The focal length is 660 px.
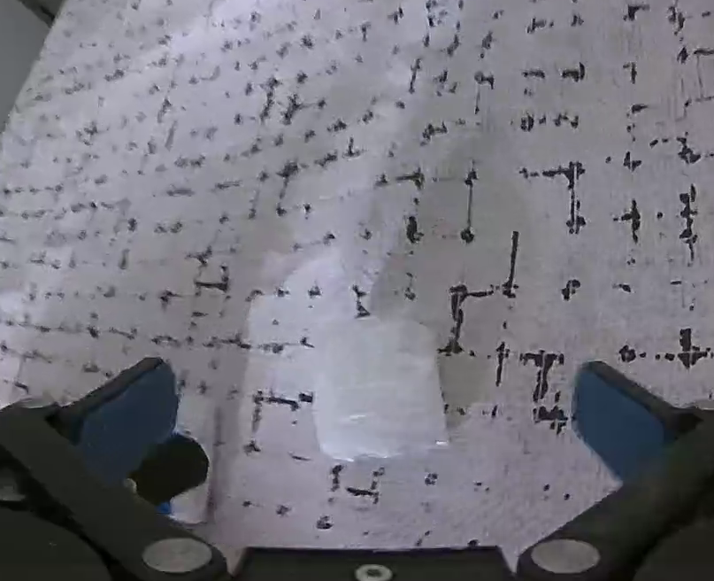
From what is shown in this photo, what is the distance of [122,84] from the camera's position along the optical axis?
0.44 meters

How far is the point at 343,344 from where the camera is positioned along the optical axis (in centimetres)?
24.7

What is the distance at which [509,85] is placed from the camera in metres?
0.25

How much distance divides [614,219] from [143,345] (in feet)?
0.75

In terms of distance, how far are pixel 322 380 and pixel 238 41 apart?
24.1 centimetres

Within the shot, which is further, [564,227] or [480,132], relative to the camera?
[480,132]

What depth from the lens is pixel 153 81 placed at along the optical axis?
1.386ft

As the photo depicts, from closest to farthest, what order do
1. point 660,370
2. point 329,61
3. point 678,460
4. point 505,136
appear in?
point 678,460, point 660,370, point 505,136, point 329,61

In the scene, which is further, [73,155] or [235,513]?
[73,155]

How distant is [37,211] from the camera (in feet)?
1.47

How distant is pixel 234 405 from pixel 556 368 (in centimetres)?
13.4

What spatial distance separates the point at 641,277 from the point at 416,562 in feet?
0.52

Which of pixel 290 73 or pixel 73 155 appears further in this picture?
pixel 73 155

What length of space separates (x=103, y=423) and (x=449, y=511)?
0.429 ft

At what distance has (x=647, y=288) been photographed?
0.19 meters

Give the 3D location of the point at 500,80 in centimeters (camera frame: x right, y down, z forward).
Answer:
(5.7, -8.3, 25.0)

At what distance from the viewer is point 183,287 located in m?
0.32

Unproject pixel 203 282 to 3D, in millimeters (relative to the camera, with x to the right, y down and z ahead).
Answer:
(-73, -3, 310)

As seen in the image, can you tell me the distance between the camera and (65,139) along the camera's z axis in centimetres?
46.3

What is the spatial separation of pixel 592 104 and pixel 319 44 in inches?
6.68

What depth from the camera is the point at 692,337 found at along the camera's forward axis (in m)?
0.18

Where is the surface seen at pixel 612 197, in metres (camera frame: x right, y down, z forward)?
(0.085, -0.029, 0.208)

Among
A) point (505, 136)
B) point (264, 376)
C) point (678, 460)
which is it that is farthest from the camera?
point (264, 376)
